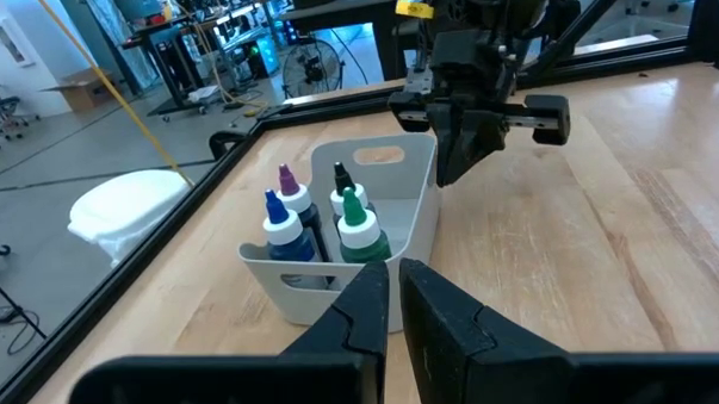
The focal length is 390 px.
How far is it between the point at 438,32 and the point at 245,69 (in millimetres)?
4314

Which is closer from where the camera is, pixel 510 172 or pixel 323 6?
pixel 510 172

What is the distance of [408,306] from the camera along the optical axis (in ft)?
0.307

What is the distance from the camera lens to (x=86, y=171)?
3.311m

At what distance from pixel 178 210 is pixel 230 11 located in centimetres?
400.6

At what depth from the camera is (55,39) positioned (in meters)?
4.579

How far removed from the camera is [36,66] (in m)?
4.513

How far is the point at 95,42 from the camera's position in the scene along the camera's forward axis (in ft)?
13.855

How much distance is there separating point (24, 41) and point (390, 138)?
5.848 meters

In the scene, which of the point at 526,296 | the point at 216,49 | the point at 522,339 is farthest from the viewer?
the point at 216,49

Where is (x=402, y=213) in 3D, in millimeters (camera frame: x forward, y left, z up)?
(440, -49, -14)

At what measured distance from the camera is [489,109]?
37.4 cm

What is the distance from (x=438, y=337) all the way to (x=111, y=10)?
5051 mm

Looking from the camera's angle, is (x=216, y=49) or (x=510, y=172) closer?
(x=510, y=172)

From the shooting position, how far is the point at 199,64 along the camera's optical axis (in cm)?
405.2

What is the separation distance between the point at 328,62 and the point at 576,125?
10.068 feet

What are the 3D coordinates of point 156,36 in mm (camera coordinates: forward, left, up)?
(3801, 2024, 1654)

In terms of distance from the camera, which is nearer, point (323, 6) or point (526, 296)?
point (526, 296)

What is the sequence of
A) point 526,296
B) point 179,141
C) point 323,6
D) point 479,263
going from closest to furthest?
point 526,296
point 479,263
point 323,6
point 179,141

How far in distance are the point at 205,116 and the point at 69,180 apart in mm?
1301

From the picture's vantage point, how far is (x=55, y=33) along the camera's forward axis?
4.571m

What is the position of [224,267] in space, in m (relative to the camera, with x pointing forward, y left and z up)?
(0.439, 0.154, -0.075)

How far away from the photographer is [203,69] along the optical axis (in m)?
4.082
